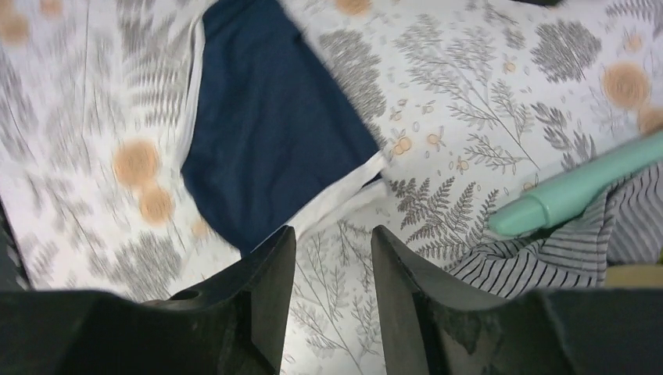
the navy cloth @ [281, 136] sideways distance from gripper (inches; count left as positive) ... 1.7
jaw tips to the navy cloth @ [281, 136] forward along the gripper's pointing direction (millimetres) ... 130
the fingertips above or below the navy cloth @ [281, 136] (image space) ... below
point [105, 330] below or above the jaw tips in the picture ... below
